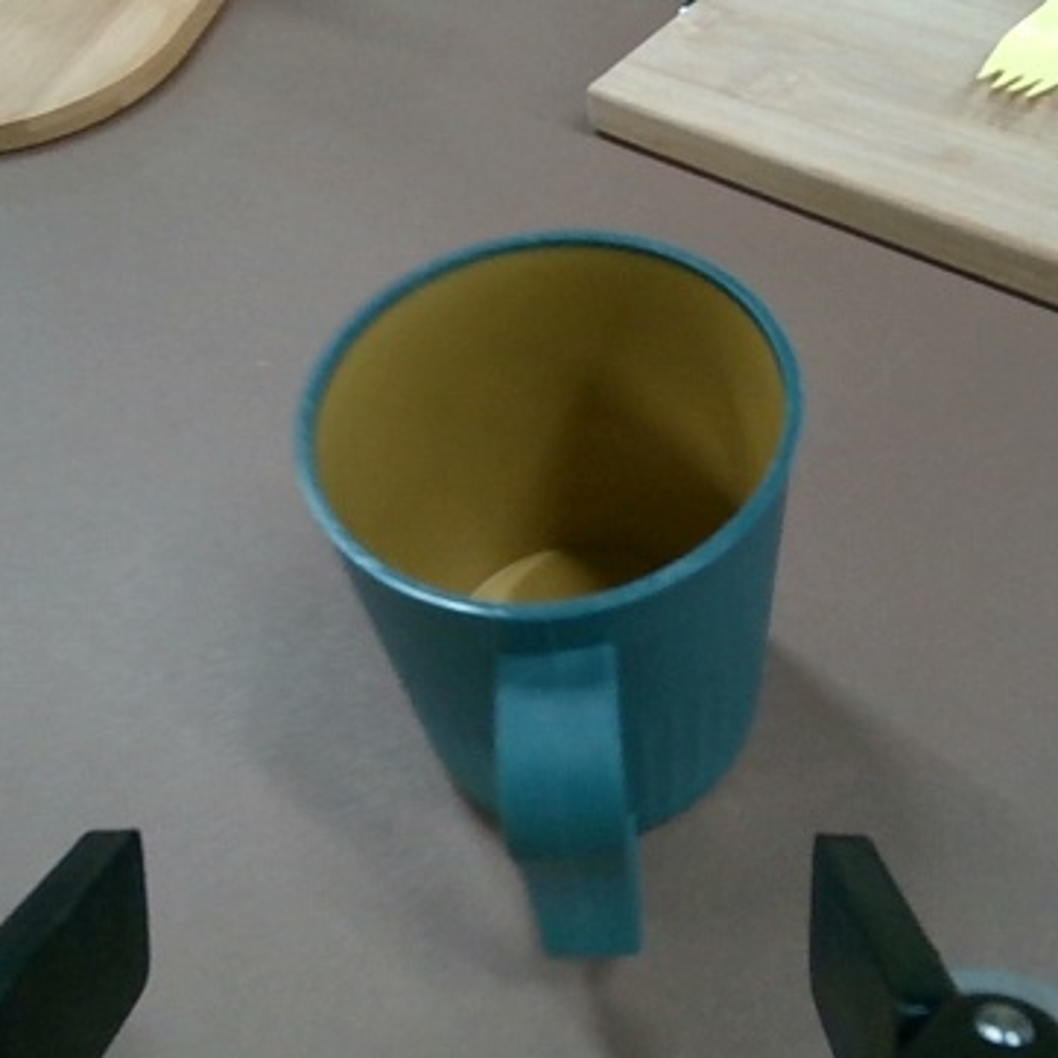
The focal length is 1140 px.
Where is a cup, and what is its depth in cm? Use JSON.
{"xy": [550, 431], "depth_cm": 24.2}
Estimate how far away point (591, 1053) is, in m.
0.21
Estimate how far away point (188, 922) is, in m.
0.23
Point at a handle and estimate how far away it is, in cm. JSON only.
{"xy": [562, 802], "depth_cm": 15.8}
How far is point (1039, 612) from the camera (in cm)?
25.7
